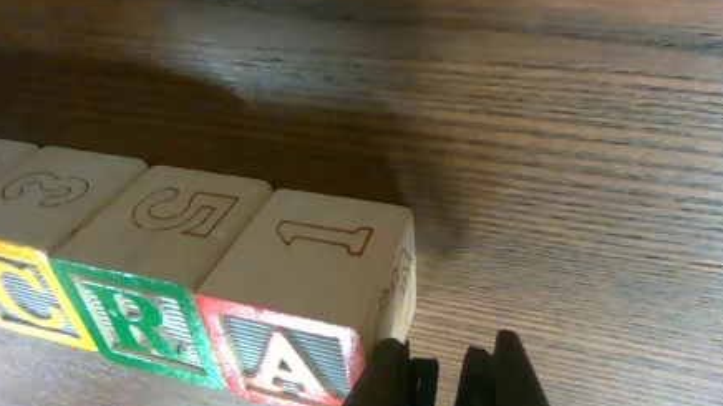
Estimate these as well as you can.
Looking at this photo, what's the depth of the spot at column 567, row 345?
I'd say 11.6 cm.
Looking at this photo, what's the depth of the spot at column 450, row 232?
I'd say 10.8 cm.
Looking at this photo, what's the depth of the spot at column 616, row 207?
I'd say 9.1 cm.
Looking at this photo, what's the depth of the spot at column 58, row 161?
I'd say 12.8 cm.
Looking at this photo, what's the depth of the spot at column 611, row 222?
I'd say 9.3 cm.
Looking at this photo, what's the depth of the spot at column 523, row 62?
I'd say 8.1 cm.
